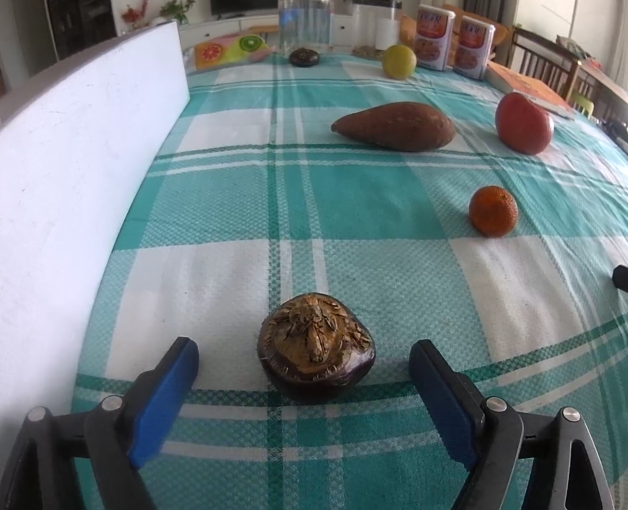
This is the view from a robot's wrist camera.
Point column 150, row 124 has a depth from the camera of 190 millimetres.
The camera depth at point column 163, row 240 is 151 millimetres.
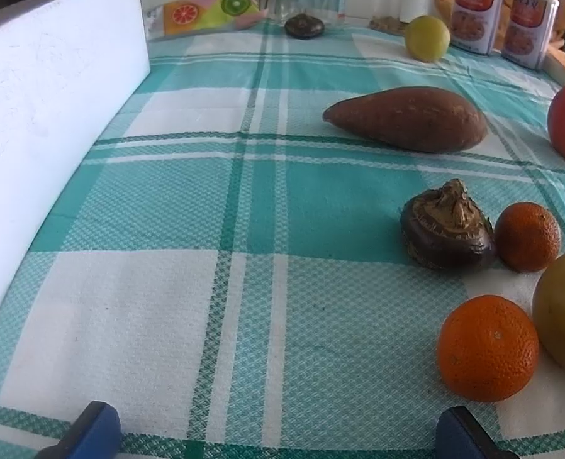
Point column 214, row 334 has a depth from the camera of 127 millimetres.
The camera depth at point column 11, row 136 is 140 millimetres.
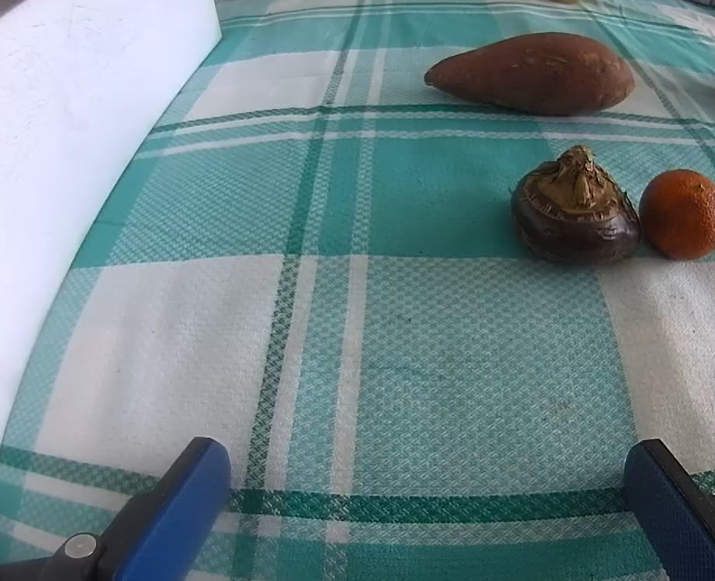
Point column 279, row 381 has a depth from the camera of 129 millimetres.
The camera depth at point column 76, row 425 is 126 millimetres.
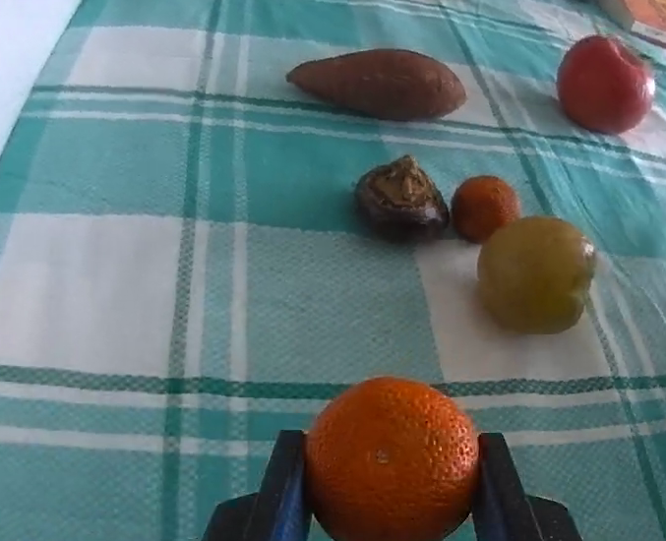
Point column 430, row 152 has a depth from the camera of 316 millimetres.
The camera depth at point column 98, row 12 is 362 millimetres.
